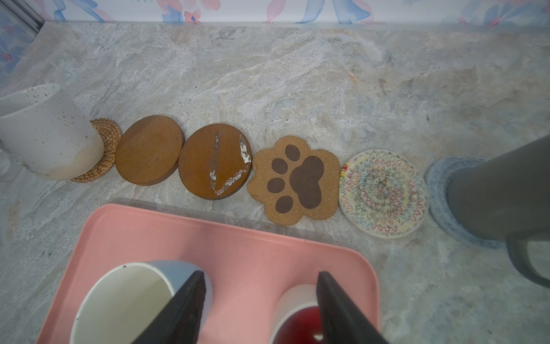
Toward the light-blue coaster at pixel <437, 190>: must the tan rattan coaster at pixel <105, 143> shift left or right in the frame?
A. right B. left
A. right
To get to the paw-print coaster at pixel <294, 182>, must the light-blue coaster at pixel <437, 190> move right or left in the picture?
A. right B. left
B. left
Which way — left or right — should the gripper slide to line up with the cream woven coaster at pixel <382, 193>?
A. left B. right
B. right
